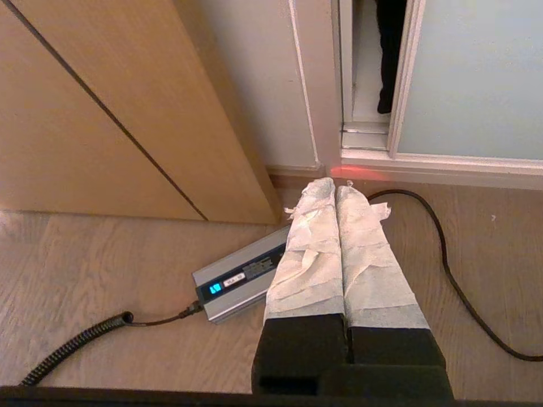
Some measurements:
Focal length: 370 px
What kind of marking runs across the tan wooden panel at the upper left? A dark straight line
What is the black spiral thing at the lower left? A coiled cable
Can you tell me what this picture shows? A gripper with two fingers wrapped in whitish tape points down at a wood-look floor, where a silver device with a lit display and black cables sits near a wooden panel and a white-framed sliding door that is slightly open.
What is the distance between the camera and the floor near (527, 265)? Roughly 27.3 in.
